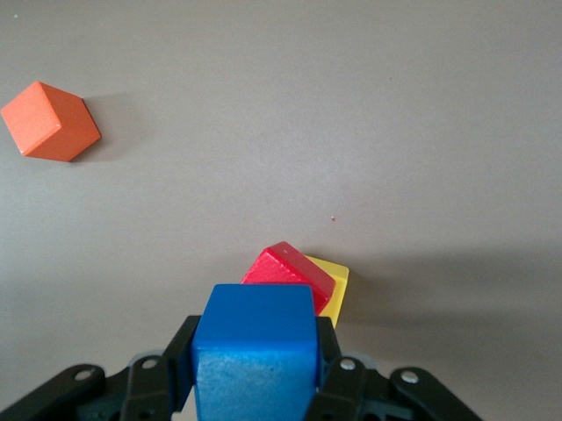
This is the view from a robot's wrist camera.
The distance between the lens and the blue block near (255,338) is 0.135 m.
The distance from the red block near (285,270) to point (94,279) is 0.246 m.
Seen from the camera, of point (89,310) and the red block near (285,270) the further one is point (89,310).
